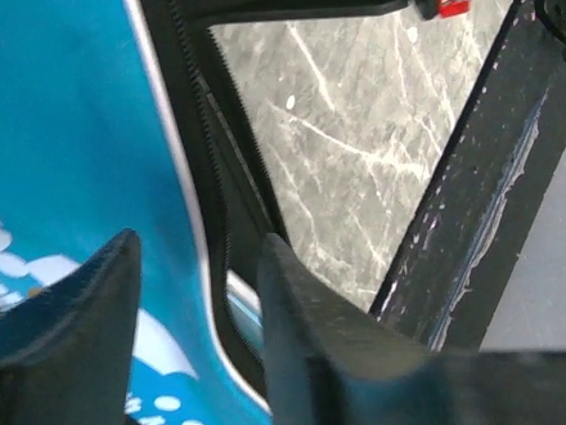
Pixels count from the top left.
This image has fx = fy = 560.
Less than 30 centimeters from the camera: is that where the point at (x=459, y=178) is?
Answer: no
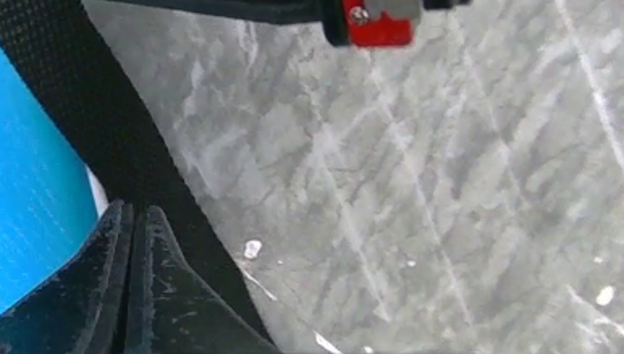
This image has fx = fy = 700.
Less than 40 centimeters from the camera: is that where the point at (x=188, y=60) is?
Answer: yes
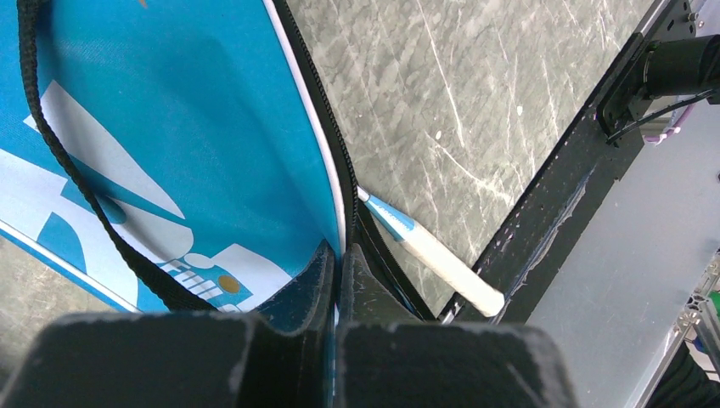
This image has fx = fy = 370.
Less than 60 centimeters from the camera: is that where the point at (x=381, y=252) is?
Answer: yes
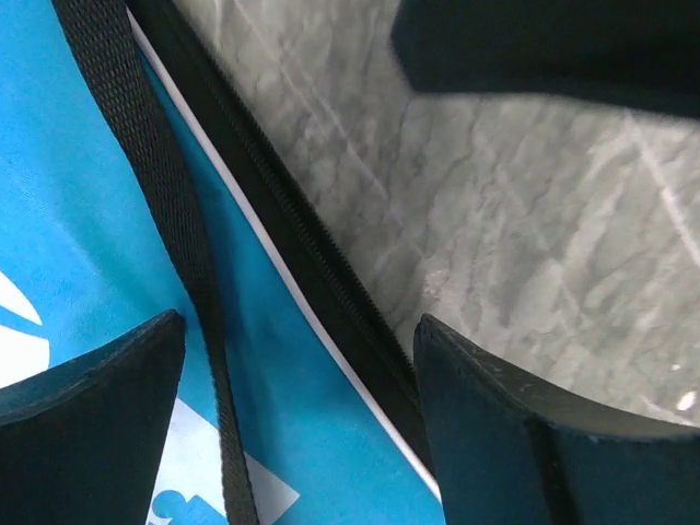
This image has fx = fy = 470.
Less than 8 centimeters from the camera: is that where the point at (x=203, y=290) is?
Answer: no
